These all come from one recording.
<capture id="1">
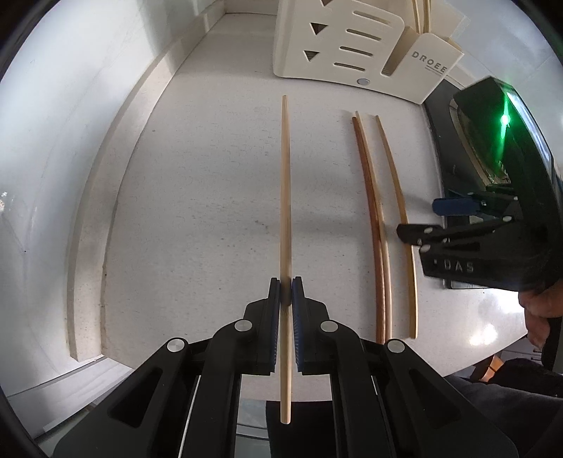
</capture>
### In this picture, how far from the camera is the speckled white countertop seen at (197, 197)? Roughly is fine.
17 cm.

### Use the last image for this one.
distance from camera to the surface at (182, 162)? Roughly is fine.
17 cm.

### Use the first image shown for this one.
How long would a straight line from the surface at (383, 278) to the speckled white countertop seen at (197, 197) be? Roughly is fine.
17 cm.

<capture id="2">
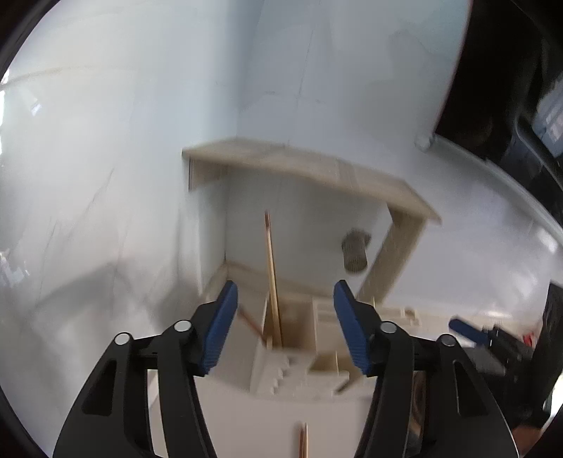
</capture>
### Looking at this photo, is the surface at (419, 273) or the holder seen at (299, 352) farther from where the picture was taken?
The surface at (419, 273).

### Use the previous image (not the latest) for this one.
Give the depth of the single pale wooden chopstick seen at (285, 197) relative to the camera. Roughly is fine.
14 cm.

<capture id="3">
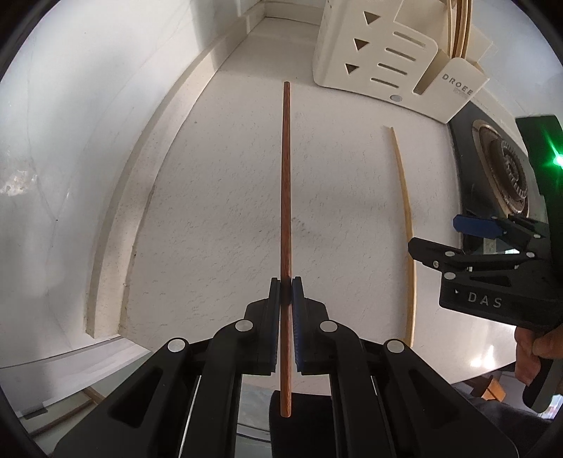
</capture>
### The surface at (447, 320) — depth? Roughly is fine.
16 cm.

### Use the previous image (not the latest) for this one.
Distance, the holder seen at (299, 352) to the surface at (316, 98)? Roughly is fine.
33 cm.

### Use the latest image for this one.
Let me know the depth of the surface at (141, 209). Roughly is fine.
16 cm.

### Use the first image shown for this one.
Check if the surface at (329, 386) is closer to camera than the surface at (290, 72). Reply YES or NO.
YES.

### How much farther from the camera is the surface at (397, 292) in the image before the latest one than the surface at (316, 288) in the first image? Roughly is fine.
25 cm.

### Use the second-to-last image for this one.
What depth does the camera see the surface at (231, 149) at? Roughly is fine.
24 cm.

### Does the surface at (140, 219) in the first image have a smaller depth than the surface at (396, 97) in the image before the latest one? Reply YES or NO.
YES.

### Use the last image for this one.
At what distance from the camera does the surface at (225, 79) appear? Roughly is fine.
20 cm.

